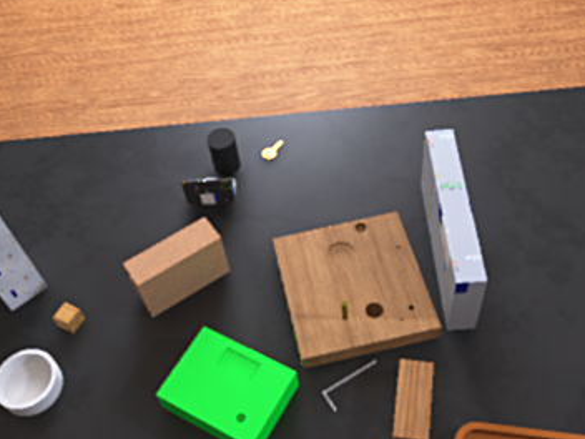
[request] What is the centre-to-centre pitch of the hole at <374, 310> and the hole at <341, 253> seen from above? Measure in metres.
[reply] 0.097 m
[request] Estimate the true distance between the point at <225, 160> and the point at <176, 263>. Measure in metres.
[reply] 0.221 m
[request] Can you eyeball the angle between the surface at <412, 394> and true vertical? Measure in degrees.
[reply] 90 degrees
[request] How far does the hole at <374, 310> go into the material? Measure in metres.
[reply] 0.021 m
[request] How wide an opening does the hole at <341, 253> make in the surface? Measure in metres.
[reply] 0.036 m
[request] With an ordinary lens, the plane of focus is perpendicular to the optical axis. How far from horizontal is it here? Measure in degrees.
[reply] 37 degrees
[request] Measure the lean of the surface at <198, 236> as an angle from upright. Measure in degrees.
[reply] 89 degrees
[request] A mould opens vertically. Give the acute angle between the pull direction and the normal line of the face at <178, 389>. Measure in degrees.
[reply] 0 degrees
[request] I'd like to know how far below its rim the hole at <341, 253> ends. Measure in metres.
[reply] 0.004 m
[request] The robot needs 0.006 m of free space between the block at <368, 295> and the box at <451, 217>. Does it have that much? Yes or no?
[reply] yes
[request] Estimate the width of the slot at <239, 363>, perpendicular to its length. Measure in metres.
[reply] 0.024 m
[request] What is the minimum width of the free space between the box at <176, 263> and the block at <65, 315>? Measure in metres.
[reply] 0.077 m
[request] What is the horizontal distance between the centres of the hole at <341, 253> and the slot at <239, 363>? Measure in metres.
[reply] 0.208 m
